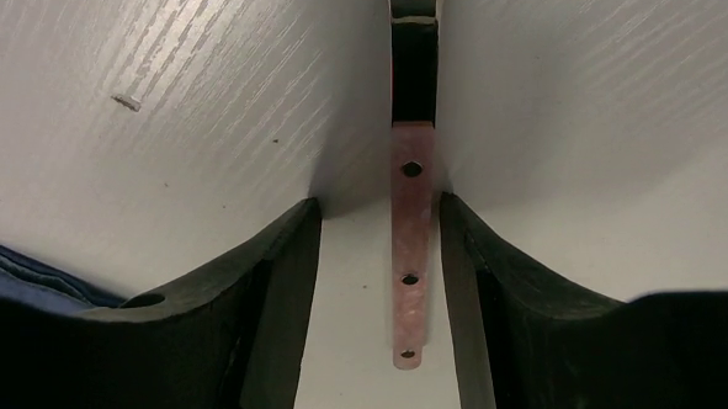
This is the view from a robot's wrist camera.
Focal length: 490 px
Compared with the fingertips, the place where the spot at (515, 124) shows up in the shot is higher.
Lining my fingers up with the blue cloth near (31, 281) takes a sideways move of 11.7 cm left.
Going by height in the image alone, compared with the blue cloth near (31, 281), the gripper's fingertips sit higher.
